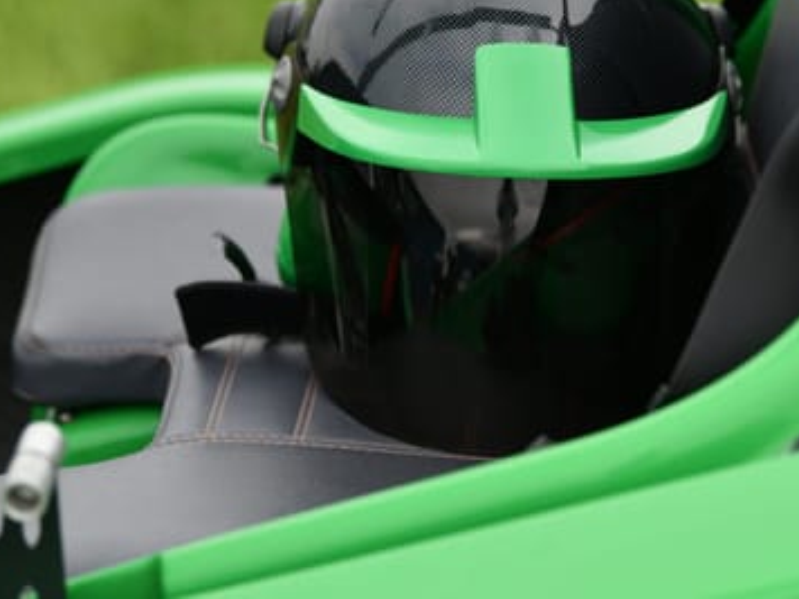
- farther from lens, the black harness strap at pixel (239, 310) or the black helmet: the black harness strap
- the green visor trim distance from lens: 5 feet
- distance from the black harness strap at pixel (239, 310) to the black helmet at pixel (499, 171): 1 foot
